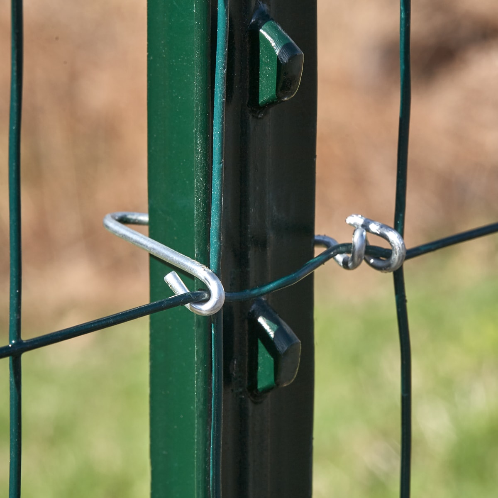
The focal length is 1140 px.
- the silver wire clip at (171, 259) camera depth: 29.3 centimetres
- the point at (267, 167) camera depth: 31.3 centimetres
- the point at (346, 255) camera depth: 31.4 centimetres
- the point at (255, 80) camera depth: 30.3 centimetres
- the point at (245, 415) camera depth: 32.1 centimetres
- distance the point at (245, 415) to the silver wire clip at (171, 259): 5.6 centimetres
